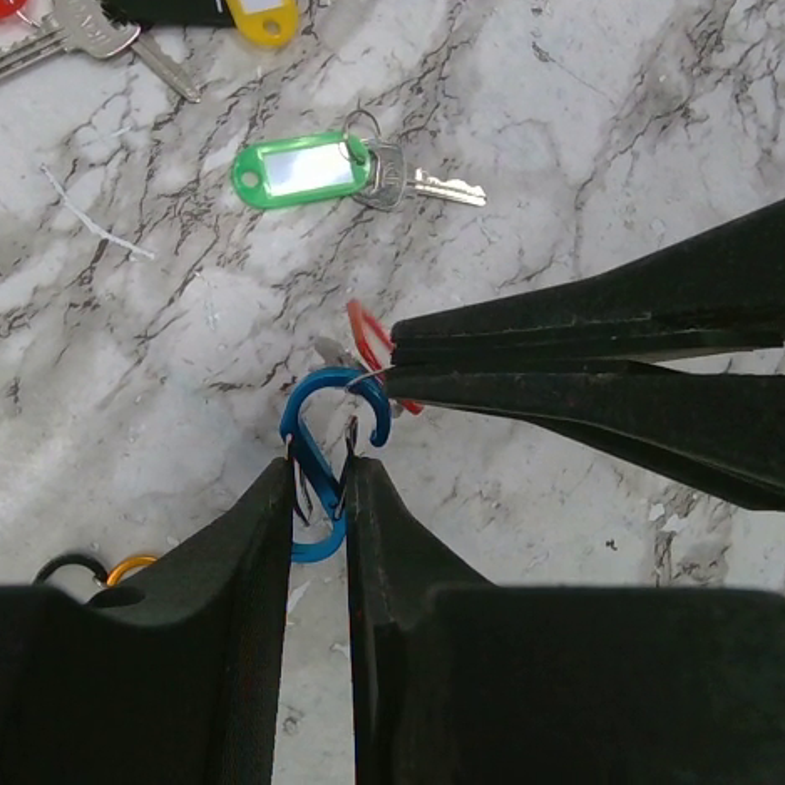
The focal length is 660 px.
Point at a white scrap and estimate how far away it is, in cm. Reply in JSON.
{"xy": [67, 203], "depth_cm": 20.5}
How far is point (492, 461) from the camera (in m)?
0.245
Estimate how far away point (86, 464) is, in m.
0.204
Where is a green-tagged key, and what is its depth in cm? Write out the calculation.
Position in the image: (305, 169)
Endpoints: (233, 181), (370, 159)
Size in the image = √((370 − 233)² + (181 − 159)²) = 139 px
Actual size ≈ 4.8 cm
Distance = focal length × actual size ÷ size in the image = 660 × 4.8 ÷ 139 = 22.8 cm
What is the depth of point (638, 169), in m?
0.269
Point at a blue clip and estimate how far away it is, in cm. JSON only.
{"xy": [305, 451], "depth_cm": 14.0}
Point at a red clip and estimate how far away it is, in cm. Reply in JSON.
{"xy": [360, 320], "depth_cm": 23.0}
